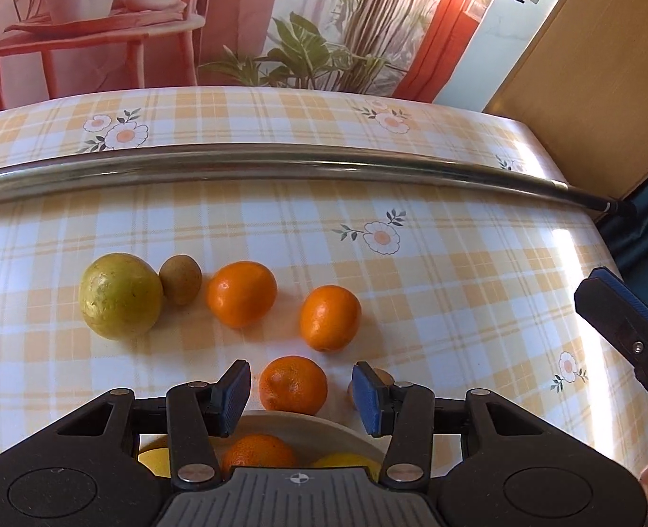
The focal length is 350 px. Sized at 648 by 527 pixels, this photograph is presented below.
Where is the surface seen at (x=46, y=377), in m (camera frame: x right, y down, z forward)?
(-0.156, 0.063, 0.146)

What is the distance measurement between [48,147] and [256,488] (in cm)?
31.2

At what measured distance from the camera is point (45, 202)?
195 mm

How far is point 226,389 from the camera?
9.9 cm

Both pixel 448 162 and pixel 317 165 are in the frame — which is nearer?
pixel 317 165

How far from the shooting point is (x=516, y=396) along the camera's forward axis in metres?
0.23

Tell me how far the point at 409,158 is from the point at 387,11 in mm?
431

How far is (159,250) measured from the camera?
8.20 inches

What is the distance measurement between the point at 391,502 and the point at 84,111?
362 millimetres

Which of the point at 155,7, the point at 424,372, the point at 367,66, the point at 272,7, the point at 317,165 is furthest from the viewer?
the point at 367,66

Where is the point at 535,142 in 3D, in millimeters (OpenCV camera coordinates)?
(354, -205, 487)

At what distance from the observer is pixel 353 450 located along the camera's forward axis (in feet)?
0.51

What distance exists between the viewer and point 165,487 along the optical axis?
5.1cm

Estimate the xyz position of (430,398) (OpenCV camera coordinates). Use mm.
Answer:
(30, 37, 90)

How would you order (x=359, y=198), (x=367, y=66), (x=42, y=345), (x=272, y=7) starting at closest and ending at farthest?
1. (x=42, y=345)
2. (x=359, y=198)
3. (x=272, y=7)
4. (x=367, y=66)

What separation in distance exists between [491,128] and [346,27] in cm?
31.6

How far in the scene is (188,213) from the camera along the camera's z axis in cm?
22.8

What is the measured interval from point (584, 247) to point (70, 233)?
0.54 meters

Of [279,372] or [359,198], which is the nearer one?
[279,372]

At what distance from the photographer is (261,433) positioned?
0.15 metres

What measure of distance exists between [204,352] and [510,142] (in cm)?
48.6

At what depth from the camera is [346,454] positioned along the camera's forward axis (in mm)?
156

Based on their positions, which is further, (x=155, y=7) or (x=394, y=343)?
(x=155, y=7)
